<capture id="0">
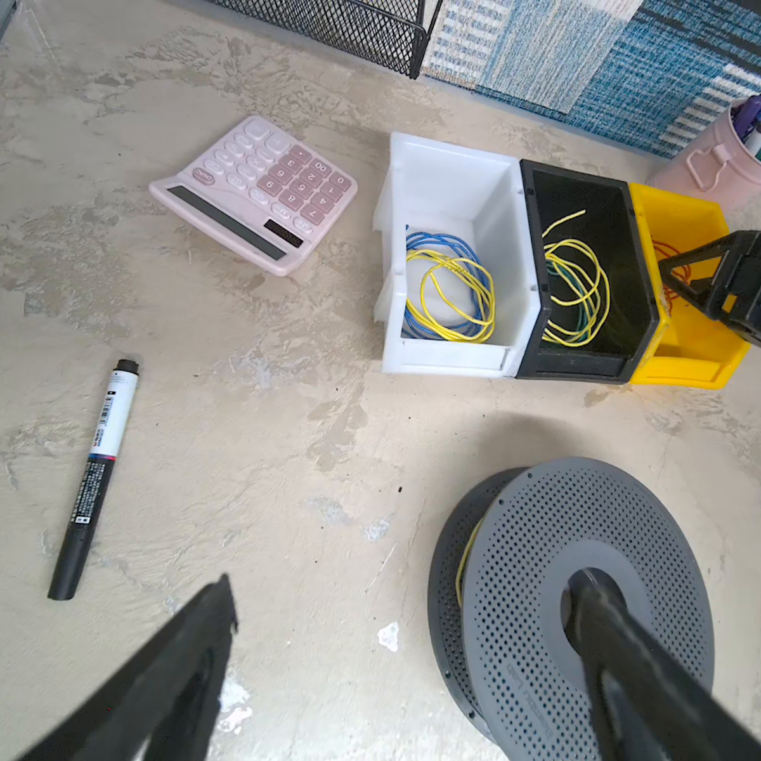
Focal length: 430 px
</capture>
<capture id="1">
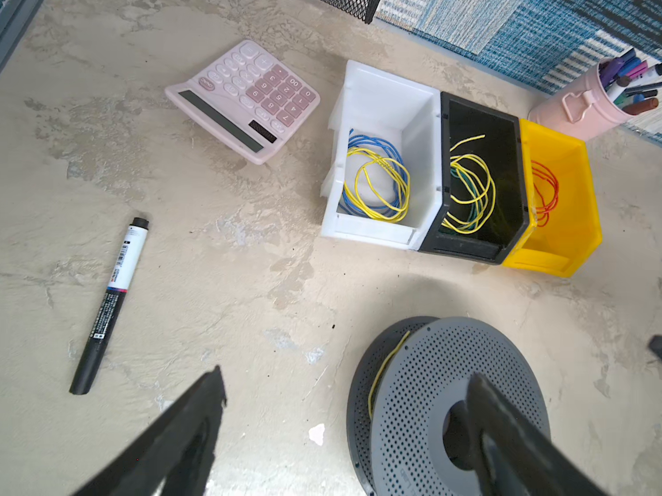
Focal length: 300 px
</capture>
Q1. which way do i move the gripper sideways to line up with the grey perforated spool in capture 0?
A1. right

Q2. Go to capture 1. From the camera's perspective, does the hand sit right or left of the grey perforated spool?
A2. left

